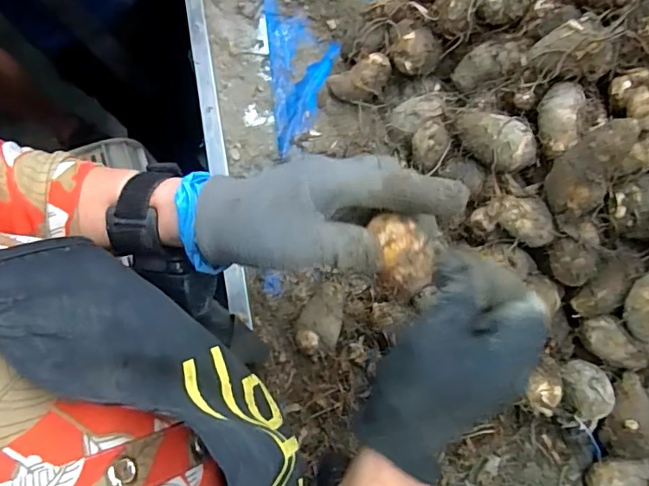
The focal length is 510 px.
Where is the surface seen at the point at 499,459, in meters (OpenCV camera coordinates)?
(0.155, 0.192, 0.454)

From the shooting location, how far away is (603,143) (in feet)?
1.200

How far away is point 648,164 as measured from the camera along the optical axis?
387 millimetres

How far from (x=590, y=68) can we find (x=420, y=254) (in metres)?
0.229

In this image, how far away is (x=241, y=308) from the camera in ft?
1.590

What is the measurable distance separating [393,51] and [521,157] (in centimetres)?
18.4

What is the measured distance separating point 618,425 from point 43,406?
0.420m

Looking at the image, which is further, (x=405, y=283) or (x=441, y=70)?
(x=441, y=70)

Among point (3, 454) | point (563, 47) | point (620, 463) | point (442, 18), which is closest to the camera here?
point (3, 454)

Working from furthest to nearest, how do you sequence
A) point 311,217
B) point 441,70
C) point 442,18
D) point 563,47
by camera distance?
point 441,70 → point 442,18 → point 563,47 → point 311,217

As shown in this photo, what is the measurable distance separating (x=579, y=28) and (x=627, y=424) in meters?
0.314

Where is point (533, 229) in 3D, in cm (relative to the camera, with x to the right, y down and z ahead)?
(16.5, -1.1, 40.5)

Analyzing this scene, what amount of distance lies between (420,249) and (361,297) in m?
0.215

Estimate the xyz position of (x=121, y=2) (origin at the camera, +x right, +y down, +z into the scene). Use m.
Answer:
(-0.248, -0.294, 0.626)

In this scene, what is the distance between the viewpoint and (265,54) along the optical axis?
59.3cm

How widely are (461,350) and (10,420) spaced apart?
202mm

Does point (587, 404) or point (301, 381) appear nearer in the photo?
point (587, 404)

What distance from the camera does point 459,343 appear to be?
0.881ft

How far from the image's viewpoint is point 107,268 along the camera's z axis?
264 millimetres

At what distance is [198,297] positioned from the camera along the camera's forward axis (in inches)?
13.54

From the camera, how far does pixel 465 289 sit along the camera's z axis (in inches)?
11.25

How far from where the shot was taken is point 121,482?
0.202m

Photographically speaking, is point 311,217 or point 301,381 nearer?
point 311,217
